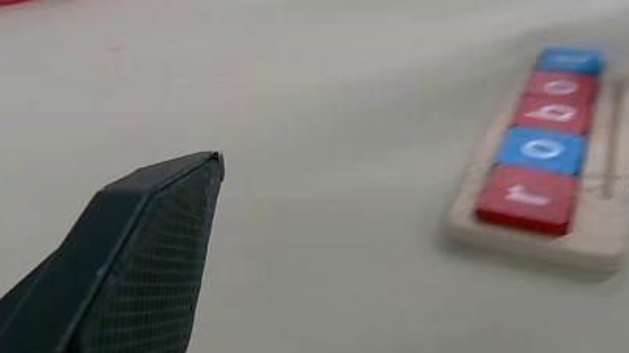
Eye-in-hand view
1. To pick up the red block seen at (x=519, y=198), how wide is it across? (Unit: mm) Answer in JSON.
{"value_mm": 29}
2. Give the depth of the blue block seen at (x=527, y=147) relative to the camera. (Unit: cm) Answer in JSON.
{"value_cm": 22.4}
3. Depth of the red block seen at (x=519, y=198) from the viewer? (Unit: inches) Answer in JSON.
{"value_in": 7.8}
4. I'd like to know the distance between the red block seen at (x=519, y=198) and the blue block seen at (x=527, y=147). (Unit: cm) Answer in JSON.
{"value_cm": 3.2}
